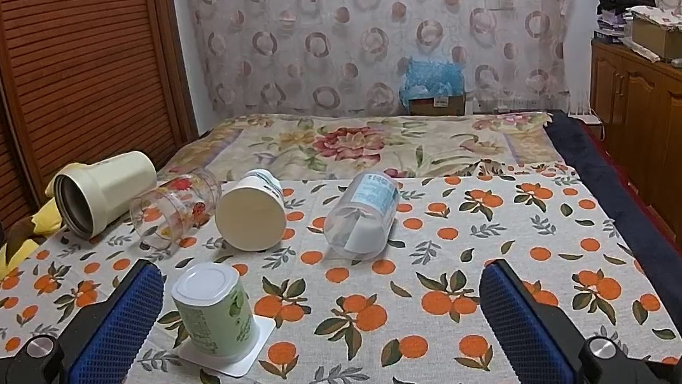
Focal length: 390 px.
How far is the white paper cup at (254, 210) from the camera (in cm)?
39.0
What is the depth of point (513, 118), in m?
1.411
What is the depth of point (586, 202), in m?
0.369
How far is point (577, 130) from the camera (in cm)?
119.4
